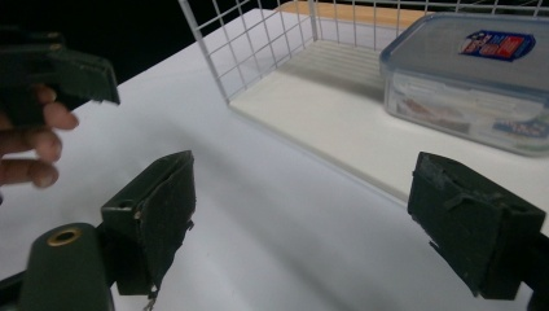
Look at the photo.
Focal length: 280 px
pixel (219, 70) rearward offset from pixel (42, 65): 25.4 cm
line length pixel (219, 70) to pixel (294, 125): 19.9 cm
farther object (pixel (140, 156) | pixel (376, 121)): pixel (140, 156)
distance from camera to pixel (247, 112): 29.1 cm
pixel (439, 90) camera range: 18.5 cm
